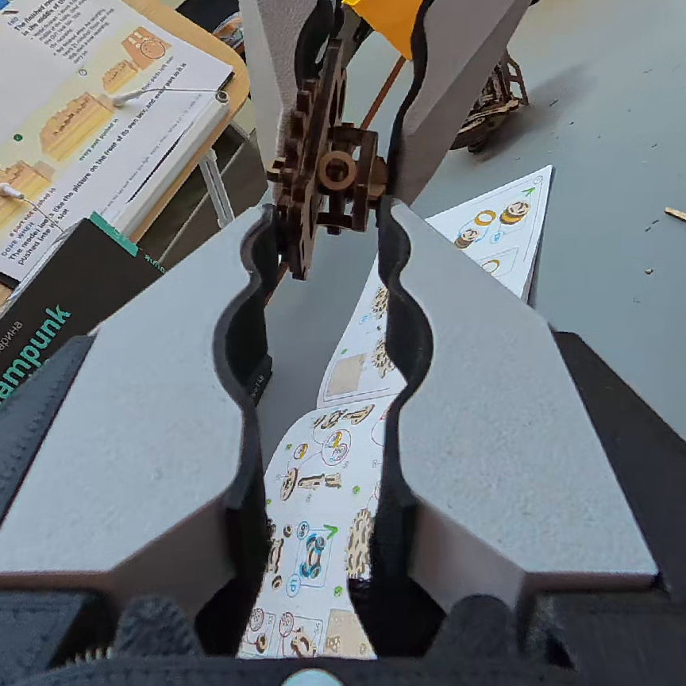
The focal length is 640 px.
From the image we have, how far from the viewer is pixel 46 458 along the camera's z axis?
0.08 meters

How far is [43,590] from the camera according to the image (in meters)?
0.07

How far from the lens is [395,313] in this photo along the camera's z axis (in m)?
0.11

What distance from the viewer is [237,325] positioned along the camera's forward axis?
99 millimetres

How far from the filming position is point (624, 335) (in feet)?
0.89

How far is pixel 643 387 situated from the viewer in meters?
0.25

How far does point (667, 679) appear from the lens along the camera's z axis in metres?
0.06
